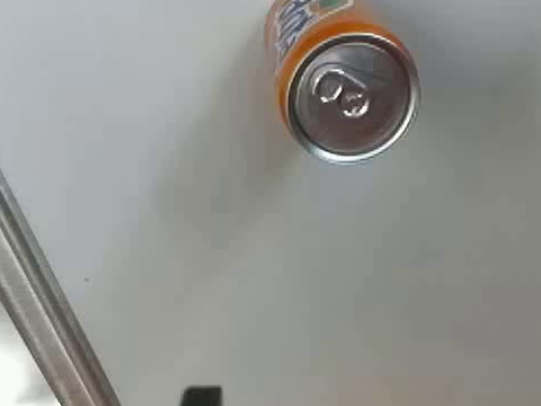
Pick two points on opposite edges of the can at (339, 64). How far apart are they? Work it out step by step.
Real size: about 5.2 cm
Endpoints: (281, 114), (385, 27)
Size in pixels = sqrt((385 - 281)^2 + (114 - 27)^2) = 136 px
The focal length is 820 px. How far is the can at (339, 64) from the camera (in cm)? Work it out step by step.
Depth = focal length * real size / size in pixels = 820 * 5.2 / 136 = 31.4 cm
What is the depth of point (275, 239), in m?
0.48
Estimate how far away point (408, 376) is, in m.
0.54
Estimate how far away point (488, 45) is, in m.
0.42
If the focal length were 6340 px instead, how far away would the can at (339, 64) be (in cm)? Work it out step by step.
Depth = focal length * real size / size in pixels = 6340 * 5.2 / 136 = 242.4 cm
